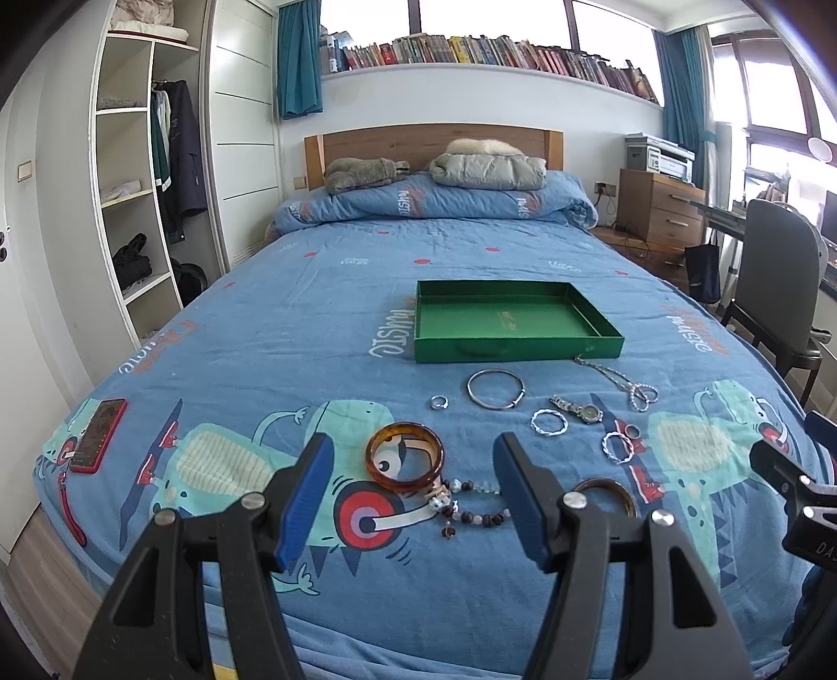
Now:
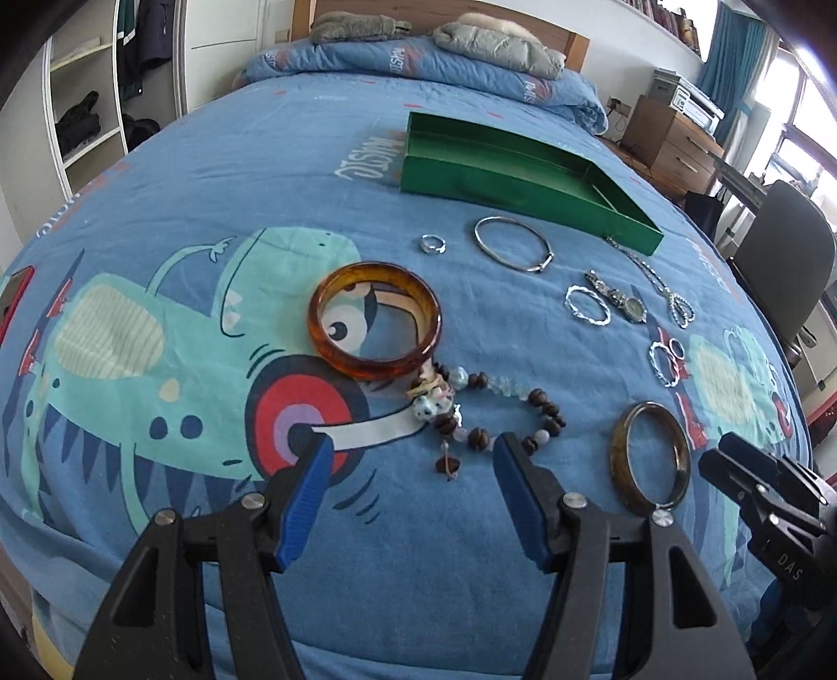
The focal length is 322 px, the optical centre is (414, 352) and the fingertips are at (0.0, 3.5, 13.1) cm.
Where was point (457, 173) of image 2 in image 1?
[455, 343]
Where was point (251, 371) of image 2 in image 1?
[334, 491]
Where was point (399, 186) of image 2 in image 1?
[415, 359]
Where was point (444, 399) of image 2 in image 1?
[445, 498]
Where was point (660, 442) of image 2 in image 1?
[611, 504]
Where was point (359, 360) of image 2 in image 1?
[397, 481]
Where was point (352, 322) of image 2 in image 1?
[392, 460]
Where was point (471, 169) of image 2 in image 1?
[464, 339]
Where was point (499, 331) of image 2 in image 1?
[482, 455]
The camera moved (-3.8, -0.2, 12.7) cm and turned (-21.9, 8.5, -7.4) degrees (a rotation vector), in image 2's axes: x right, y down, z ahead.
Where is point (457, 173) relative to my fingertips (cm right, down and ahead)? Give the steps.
Same point in image 1: (455, 343)
Lens distortion: too large to triangulate
Depth: about 24.2 cm
Right of the camera: about 3.7 cm
Down from the camera: about -15.3 cm
Offset = (right, down, depth) - fingertips = (3.7, -15.3, 24.2) - (0.0, 3.5, 13.1) = (3.7, -18.8, 11.1) cm
Between the fingers? no
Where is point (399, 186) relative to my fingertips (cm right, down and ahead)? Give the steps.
Same point in image 1: (415, 359)
Lens distortion: too large to triangulate
Depth: about 25.5 cm
Right of the camera: about -1.3 cm
Down from the camera: about -14.6 cm
Offset = (right, down, depth) - fingertips = (-1.3, -14.6, 25.5) - (0.0, 3.5, 13.1) = (-1.3, -18.1, 12.4) cm
Between the fingers? no
